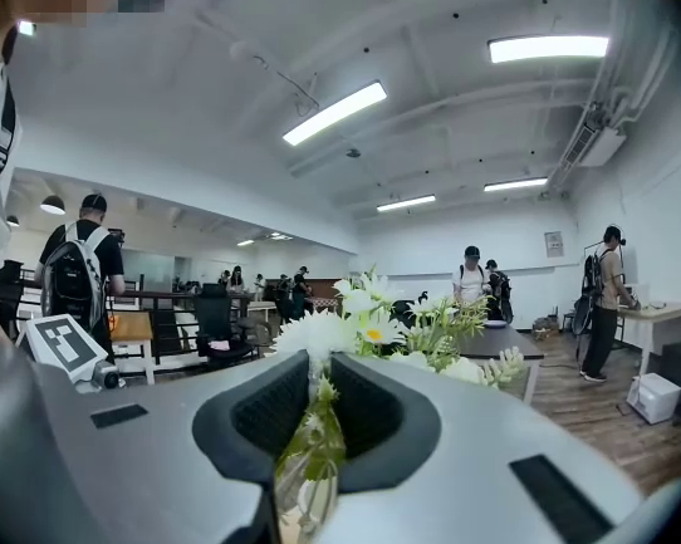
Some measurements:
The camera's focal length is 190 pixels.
How far into the scene is pixel (307,195), counting from the camera? Tell me briefly. Maybe 13.8 feet.
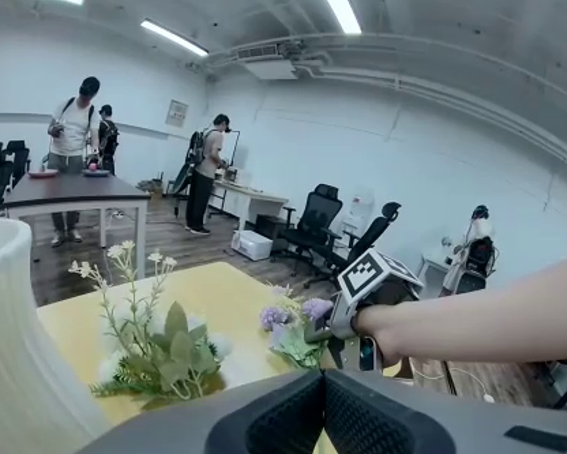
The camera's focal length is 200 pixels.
How far into the scene is pixel (265,102), counting from the camera? Tell me briefly. Maybe 14.7 feet.
